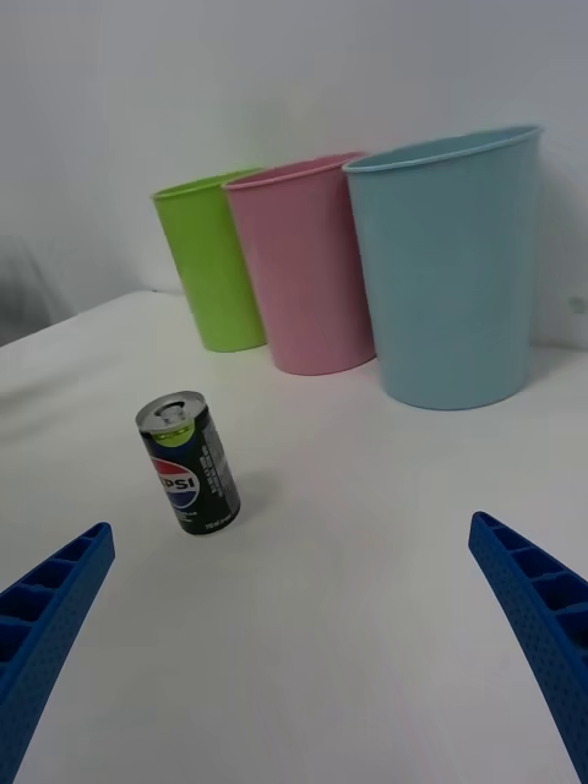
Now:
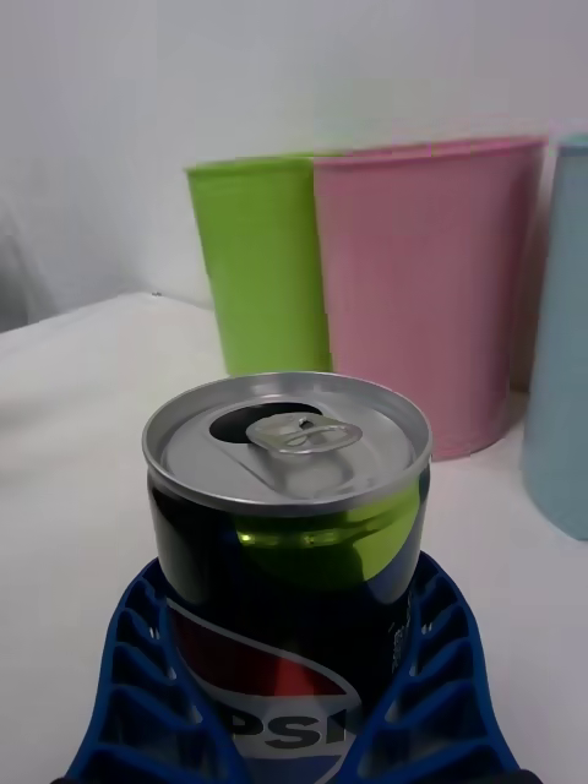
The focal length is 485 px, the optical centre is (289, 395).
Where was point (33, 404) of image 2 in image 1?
[65, 375]
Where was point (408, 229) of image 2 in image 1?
[280, 225]
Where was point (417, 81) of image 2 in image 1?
[302, 121]
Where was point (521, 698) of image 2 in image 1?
[338, 473]
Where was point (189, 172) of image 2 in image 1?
[154, 198]
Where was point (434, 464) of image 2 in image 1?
[329, 377]
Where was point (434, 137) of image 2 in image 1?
[319, 157]
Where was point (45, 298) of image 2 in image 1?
[64, 307]
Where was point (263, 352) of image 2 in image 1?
[220, 318]
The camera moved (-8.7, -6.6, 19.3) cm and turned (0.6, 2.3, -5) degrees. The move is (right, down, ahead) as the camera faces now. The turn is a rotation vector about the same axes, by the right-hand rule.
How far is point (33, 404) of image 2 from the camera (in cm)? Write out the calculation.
Same point in image 1: (65, 375)
Lens distortion: small
With the camera's turn undone = (65, 375) rotated by (-0.6, -2.3, 5) degrees = (44, 359)
Disparity in y = 359 − 404 = -45 px
Pixels from centre = 359 − 395 = -36 px
Depth = (focal length × move down − pixels from centre × move ahead) ÷ disparity = (485 × (-6.6) − (-36) × 19.3) ÷ (-45) = (-3201 − (-694.8)) ÷ (-45) = -2506.2 ÷ (-45) = 55.7 cm
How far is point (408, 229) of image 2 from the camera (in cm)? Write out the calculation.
Same point in image 1: (280, 225)
Lens distortion: small
With the camera's turn undone = (280, 225) rotated by (-0.6, -2.3, 5) degrees = (275, 230)
Disparity in x = 275 − 408 = -133 px
Pixels from centre = 275 − 289 = -14 px
Depth = (focal length × move right − pixels from centre × move ahead) ÷ disparity = (485 × (-8.7) − (-14) × 19.3) ÷ (-133) = (-4219.5 − (-270.2)) ÷ (-133) = -3949.3 ÷ (-133) = 29.7 cm
